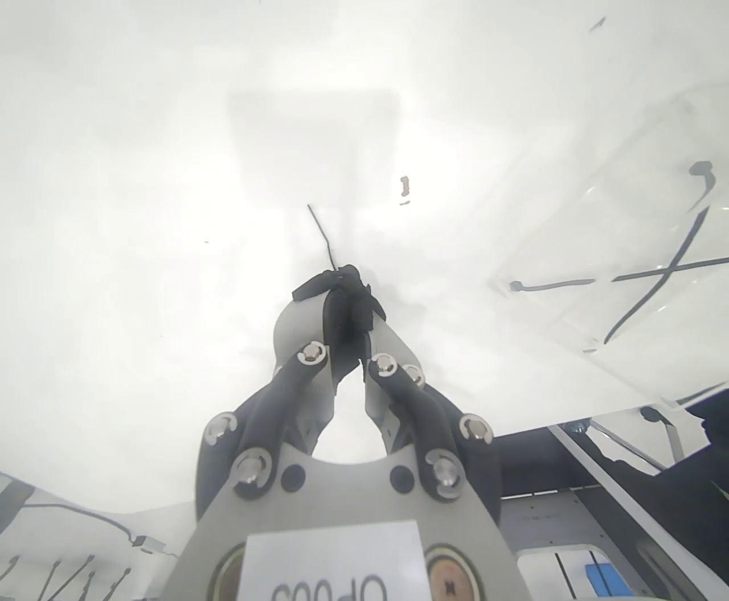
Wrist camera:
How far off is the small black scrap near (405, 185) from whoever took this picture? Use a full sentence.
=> In this image, the depth of the small black scrap near (405, 185) is roughly 0.111 meters.
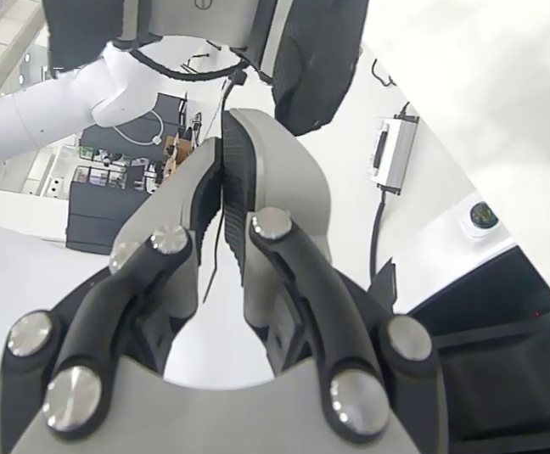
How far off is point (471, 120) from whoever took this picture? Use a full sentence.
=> In this image, the depth of point (471, 120) is roughly 0.386 meters.
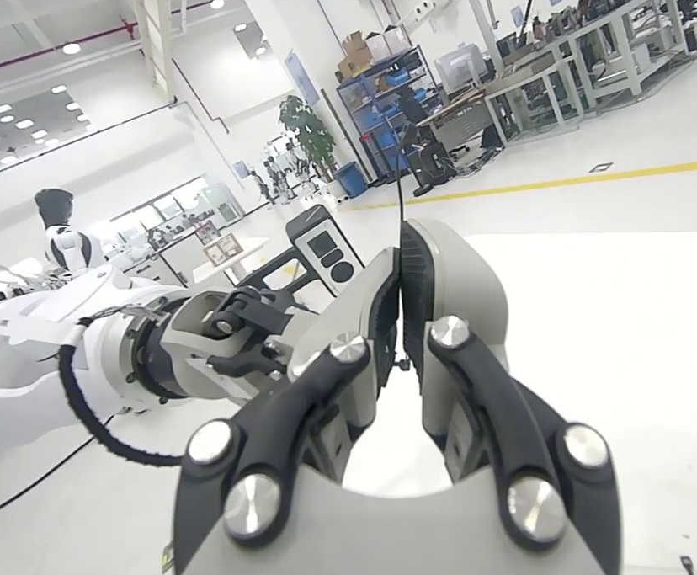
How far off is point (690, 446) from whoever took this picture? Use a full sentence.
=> In this image, the depth of point (690, 446) is roughly 0.262 meters.
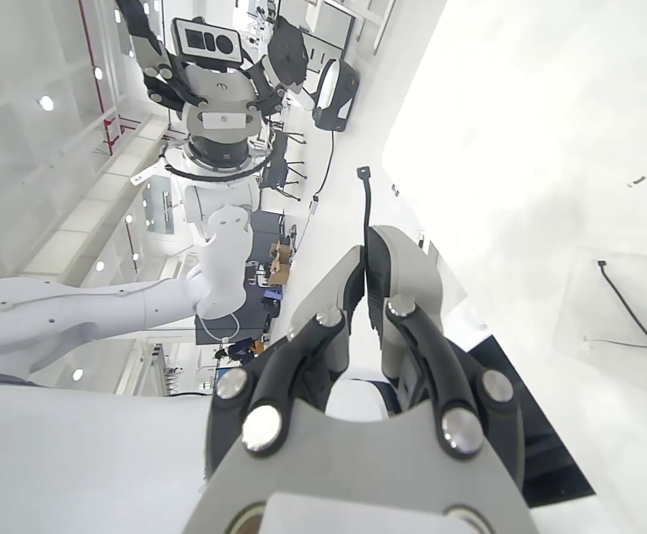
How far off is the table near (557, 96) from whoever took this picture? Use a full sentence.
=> In this image, the depth of the table near (557, 96) is roughly 0.237 meters.
